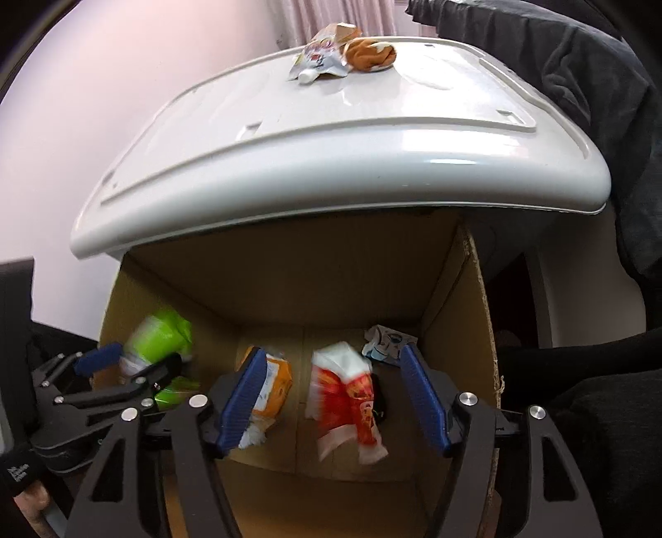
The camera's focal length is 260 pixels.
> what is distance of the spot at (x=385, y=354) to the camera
375 mm
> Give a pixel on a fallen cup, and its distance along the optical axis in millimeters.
not in view
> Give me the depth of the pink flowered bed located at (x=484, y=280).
pink flowered bed not visible
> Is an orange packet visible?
yes
